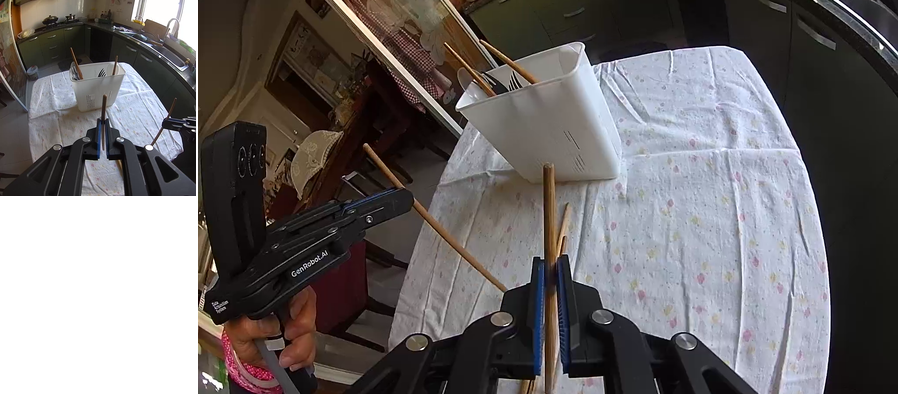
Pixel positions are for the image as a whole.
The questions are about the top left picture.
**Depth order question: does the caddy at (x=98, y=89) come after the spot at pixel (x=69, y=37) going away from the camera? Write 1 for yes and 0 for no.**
0

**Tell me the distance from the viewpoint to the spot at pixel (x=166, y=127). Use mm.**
140 millimeters

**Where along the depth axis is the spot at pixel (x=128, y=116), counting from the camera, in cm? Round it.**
33 centimeters

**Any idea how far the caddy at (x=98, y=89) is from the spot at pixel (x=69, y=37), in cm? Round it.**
170 centimeters

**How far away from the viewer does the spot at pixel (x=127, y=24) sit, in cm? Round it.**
116 centimeters

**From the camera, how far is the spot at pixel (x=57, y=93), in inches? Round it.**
15 inches

